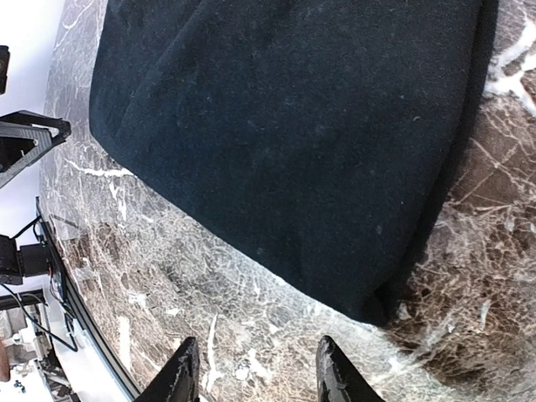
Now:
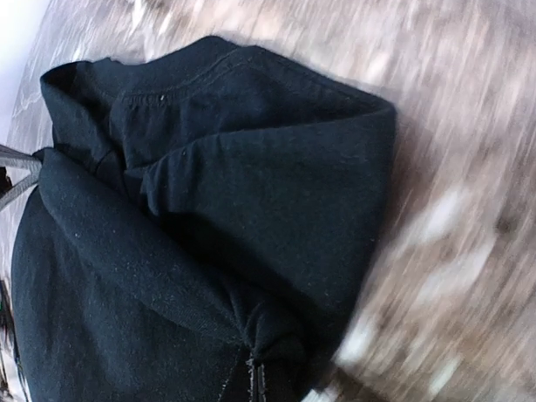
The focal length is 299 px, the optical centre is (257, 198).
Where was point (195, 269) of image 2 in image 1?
out of view
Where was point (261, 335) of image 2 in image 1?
moved
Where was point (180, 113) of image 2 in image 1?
out of view
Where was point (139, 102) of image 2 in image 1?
out of view
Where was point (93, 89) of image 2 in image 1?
out of view
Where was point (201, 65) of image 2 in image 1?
out of view
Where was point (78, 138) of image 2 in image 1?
out of view
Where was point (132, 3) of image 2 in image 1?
out of view
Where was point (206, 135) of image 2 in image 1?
out of view
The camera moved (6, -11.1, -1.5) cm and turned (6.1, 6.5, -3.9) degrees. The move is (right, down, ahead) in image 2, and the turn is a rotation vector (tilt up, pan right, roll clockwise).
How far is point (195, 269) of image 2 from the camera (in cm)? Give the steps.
Same point in image 1: out of view, so can't triangulate
Depth: about 10.5 cm
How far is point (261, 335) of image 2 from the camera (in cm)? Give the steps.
Same point in image 1: it moved, so can't triangulate
Depth: about 8.3 cm
